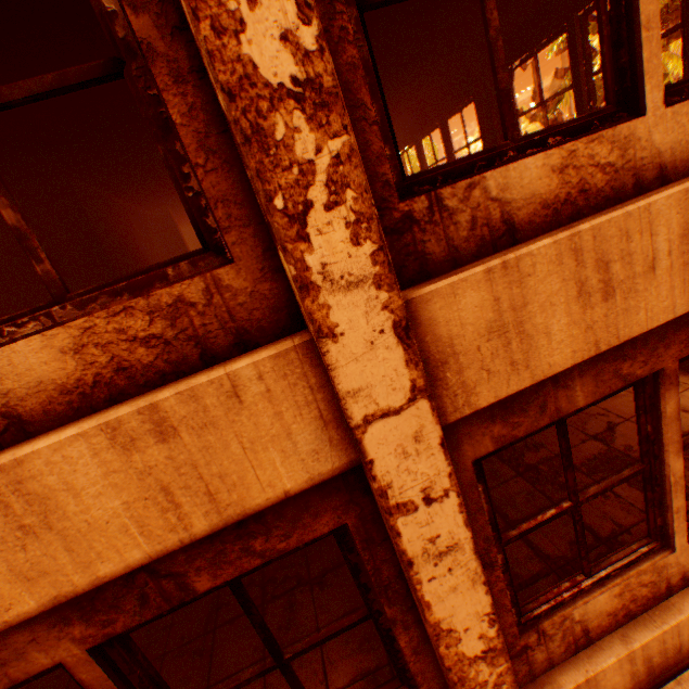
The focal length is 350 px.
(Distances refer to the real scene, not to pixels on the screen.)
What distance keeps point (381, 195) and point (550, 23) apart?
5.91m

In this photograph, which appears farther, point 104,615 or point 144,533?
point 104,615

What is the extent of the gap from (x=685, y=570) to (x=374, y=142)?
384 centimetres

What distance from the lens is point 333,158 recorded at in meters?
1.26

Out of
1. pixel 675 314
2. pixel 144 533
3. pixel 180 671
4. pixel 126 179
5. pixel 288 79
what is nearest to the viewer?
pixel 288 79

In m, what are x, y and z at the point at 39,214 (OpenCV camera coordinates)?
(-4.86, -2.08, 5.55)

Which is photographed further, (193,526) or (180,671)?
(180,671)

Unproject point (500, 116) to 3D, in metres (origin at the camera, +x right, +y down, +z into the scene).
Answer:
(0.75, -1.09, 1.67)

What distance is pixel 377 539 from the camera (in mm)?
1935

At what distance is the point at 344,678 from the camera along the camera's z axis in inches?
116

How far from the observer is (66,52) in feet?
10.2

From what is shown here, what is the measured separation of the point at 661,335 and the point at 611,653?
2.37 metres

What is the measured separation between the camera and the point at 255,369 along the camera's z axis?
4.70ft

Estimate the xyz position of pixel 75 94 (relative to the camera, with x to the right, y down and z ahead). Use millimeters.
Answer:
(-2868, -2660, 3711)

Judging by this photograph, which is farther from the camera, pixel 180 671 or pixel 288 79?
pixel 180 671

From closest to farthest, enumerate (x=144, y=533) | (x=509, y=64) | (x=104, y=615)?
(x=144, y=533), (x=104, y=615), (x=509, y=64)

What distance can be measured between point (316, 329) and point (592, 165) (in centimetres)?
162

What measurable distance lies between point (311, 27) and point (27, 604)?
2.45 m

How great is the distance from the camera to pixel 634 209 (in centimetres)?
169

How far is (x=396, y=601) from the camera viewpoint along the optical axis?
6.80ft

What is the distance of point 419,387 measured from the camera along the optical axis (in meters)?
1.55

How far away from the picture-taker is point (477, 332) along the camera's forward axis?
5.37 ft

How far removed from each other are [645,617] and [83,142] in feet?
25.9
